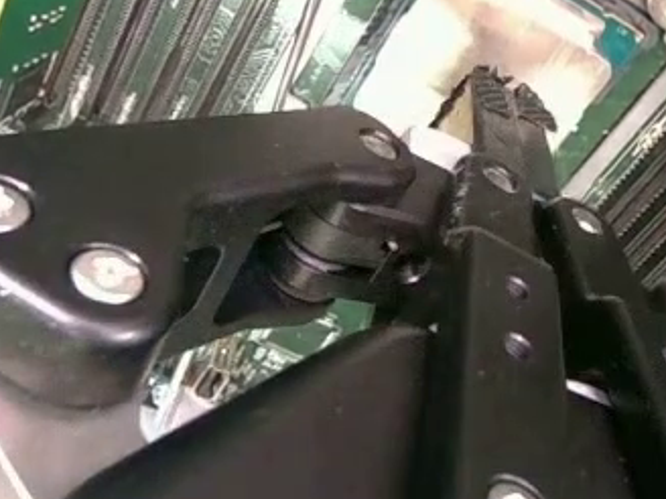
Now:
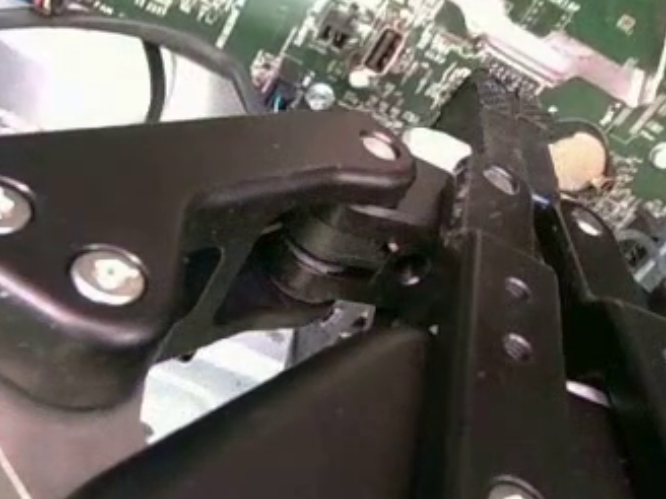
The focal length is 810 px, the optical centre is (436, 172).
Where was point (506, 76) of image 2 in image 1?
hidden
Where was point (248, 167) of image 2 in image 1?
on the gripper
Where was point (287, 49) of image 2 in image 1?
hidden
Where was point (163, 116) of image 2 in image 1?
hidden
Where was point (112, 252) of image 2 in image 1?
on the gripper
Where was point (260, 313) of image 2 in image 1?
on the gripper
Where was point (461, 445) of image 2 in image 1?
on the gripper
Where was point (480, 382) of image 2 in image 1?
on the gripper
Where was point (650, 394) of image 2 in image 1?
on the gripper
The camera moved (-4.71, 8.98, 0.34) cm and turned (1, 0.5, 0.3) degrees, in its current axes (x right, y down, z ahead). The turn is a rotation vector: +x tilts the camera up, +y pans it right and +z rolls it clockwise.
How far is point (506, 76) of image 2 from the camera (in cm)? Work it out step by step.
Match in image 1: hidden, so can't triangulate
Depth by eye ≈ 22.3 cm
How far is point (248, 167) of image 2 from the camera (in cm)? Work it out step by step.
Match in image 1: it moves with the camera, so can't triangulate
Depth by eye ≈ 9.5 cm
